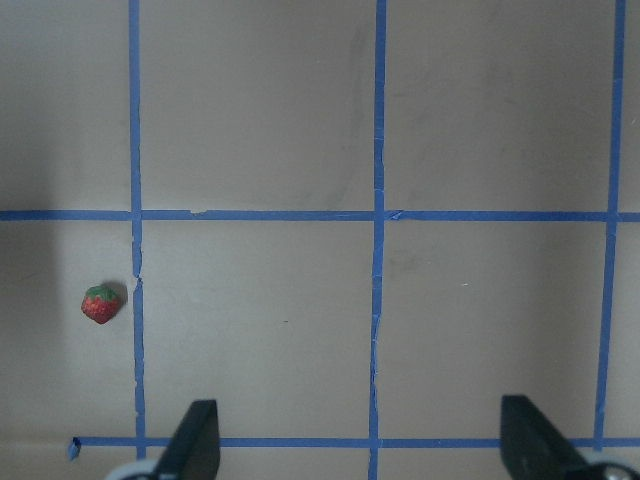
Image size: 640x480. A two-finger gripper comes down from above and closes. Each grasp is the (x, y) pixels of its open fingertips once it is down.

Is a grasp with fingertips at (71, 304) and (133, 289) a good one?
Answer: Yes

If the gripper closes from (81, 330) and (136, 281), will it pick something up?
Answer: Yes

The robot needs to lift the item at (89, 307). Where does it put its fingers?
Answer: [[92, 276], [117, 328]]

